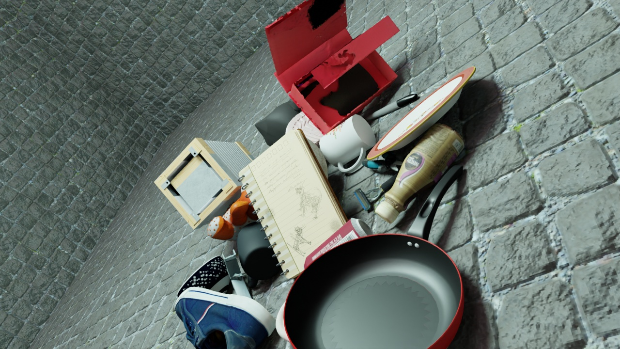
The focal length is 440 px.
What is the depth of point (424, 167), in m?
0.64
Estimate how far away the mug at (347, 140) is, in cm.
90.4
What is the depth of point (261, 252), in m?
0.83
